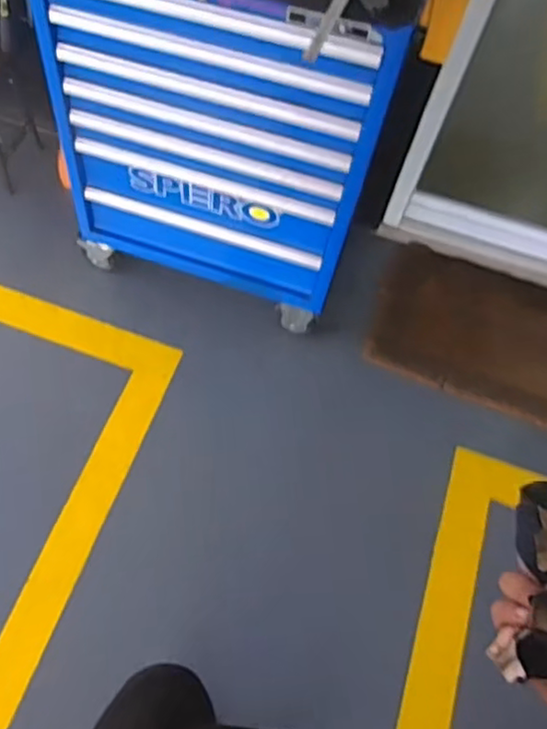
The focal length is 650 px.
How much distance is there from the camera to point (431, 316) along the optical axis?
1.786 meters

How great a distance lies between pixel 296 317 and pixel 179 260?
333mm

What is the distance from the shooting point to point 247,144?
1.295 m

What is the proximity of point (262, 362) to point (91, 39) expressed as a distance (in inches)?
34.97

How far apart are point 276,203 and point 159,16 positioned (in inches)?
17.13

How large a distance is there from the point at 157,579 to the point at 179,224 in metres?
0.828

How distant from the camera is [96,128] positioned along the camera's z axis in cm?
133.9

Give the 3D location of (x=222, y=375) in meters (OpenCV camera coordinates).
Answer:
(-0.140, 0.027, 1.713)

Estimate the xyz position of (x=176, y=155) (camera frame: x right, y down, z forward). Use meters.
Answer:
(-0.210, -0.445, 1.367)

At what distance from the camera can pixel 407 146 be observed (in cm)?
171.3

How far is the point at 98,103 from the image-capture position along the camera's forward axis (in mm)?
1293

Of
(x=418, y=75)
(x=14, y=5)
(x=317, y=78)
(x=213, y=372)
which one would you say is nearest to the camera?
(x=317, y=78)

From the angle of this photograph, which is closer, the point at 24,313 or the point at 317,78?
the point at 317,78

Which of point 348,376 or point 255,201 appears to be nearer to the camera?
point 255,201

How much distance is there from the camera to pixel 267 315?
176.5cm

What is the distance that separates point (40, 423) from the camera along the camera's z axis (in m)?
1.715

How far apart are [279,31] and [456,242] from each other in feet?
3.407

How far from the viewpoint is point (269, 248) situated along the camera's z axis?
1508mm

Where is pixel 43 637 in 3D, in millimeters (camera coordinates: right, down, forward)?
(-502, 594, 1378)

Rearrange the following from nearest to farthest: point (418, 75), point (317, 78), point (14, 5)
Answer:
point (317, 78)
point (14, 5)
point (418, 75)

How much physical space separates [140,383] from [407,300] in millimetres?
736

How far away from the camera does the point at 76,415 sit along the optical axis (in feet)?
5.596

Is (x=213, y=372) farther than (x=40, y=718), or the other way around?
(x=213, y=372)
